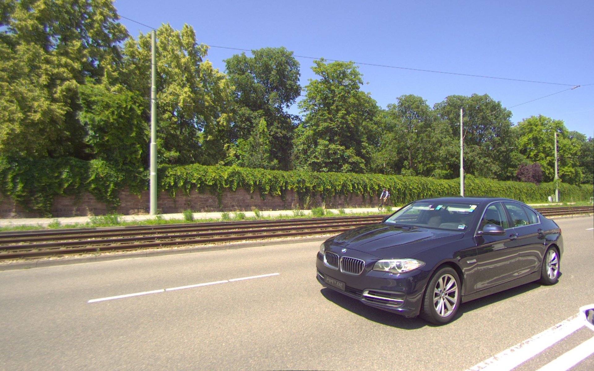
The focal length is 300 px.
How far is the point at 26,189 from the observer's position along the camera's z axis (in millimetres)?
15488

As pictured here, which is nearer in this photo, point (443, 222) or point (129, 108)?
point (443, 222)

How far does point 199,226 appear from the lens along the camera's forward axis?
13.7 metres

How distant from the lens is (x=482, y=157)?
4599cm

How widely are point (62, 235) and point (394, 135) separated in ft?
149

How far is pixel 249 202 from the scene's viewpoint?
21751 millimetres

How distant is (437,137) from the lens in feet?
129

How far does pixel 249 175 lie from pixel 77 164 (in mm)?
9859

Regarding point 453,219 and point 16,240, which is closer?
point 453,219

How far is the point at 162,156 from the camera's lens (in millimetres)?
19398

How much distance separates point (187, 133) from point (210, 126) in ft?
21.0

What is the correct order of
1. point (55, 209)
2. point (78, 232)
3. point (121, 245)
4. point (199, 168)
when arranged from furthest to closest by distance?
1. point (199, 168)
2. point (55, 209)
3. point (78, 232)
4. point (121, 245)

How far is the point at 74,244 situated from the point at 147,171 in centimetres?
989

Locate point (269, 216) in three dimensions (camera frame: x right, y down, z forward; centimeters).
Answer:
(-165, 151, 1667)

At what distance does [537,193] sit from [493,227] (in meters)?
52.7

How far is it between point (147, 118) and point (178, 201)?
6.37 metres

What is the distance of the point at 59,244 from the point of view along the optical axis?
28.9 feet

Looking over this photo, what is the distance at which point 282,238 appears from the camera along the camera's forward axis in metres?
9.21

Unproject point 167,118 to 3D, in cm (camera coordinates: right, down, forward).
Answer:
(-1156, -584, 2675)

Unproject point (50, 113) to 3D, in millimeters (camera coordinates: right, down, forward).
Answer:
(-12550, -3629, 15389)

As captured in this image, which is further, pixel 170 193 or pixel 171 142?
pixel 171 142

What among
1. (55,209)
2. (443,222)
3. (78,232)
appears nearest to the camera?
(443,222)

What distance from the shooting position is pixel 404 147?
146ft
